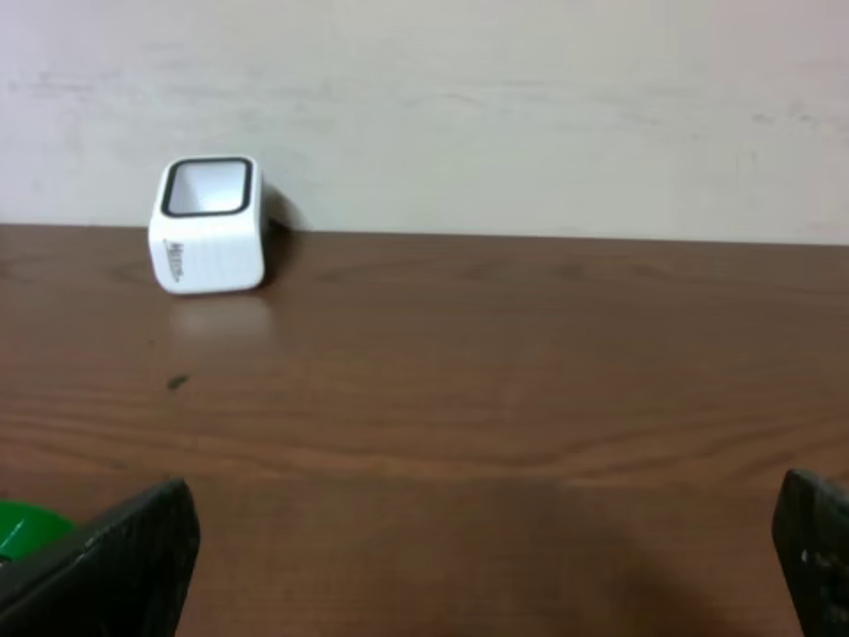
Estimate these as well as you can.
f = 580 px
The approach depth from the fingertips to the scanner is about 15.1 in.
The left/right gap between the gripper fingers and the scanner measures 8.6 in left.
